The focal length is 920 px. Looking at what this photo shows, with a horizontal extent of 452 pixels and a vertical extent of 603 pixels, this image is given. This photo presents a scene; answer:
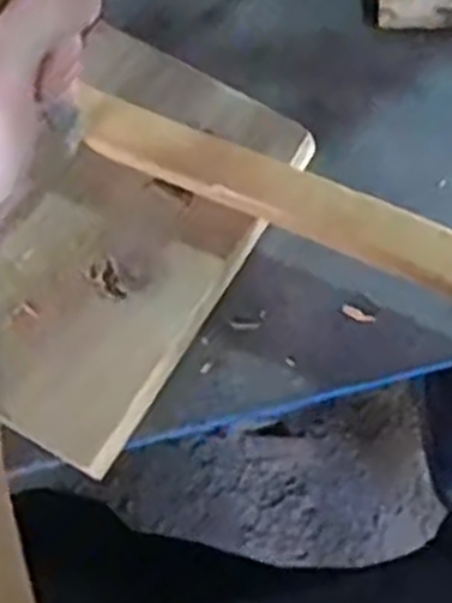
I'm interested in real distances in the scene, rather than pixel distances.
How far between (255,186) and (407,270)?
3.29 inches

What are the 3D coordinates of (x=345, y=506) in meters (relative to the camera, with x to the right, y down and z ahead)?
(0.148, 0.250, 1.146)

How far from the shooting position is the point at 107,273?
0.465m

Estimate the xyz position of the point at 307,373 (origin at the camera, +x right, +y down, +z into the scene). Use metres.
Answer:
(0.041, 0.035, 0.460)

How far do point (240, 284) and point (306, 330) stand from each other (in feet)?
0.134

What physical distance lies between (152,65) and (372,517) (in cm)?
76.6

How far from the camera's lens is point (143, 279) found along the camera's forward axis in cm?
46.2

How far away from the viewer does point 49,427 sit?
0.442 metres

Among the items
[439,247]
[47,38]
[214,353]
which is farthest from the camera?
[214,353]

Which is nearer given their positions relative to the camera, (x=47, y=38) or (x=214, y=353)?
(x=47, y=38)

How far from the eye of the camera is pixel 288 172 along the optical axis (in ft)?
1.456

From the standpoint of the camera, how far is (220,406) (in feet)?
1.505

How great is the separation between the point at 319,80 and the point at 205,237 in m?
0.120

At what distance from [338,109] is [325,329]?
0.403 ft

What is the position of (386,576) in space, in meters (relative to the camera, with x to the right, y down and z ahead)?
(0.079, 0.134, 0.458)

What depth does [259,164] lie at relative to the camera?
447mm

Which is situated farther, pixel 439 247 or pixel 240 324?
pixel 240 324

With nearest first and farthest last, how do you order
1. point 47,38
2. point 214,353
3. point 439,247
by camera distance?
point 47,38 → point 439,247 → point 214,353

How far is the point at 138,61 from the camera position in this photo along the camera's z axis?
52.1 centimetres

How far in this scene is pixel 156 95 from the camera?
0.515 m

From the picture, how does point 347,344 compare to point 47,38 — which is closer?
point 47,38

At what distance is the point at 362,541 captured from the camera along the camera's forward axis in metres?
1.121

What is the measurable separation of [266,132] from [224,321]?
0.346 feet
